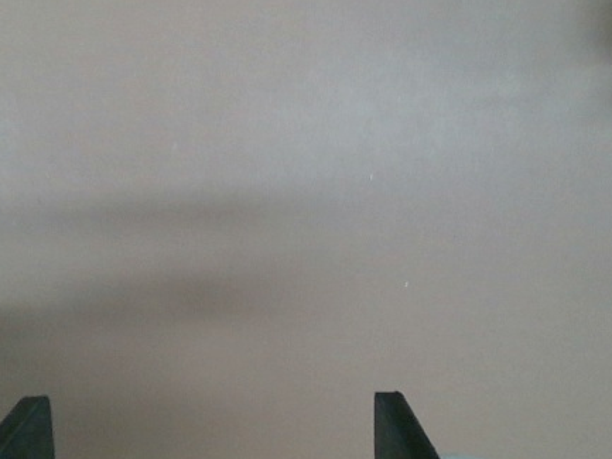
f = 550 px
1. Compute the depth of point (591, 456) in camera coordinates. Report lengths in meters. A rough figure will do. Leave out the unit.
0.58
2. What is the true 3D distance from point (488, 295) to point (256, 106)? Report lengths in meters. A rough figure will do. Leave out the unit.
0.29
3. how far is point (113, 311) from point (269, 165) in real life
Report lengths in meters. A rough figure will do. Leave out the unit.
0.22
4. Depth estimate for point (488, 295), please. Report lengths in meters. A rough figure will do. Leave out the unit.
0.56
